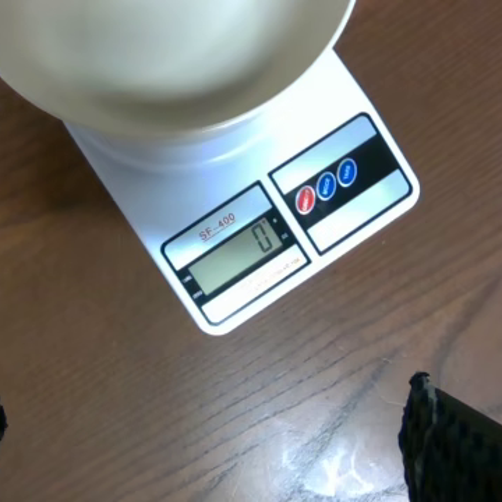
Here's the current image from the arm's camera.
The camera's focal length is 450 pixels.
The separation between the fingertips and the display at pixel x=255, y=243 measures 0.165m.
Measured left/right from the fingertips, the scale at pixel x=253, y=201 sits 0.027m right.
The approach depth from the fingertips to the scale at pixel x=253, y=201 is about 0.169m.
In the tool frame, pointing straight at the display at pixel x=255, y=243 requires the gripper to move down.
